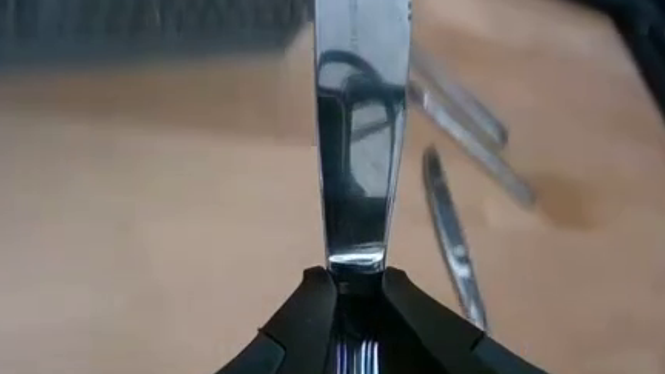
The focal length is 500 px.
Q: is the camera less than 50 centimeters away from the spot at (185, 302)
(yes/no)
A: Yes
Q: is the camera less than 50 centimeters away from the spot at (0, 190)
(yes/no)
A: Yes
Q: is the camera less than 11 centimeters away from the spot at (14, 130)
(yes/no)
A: No
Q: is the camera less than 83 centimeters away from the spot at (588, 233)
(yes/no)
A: Yes
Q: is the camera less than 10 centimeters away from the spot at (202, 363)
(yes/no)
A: No
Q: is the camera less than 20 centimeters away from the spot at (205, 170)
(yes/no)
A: No
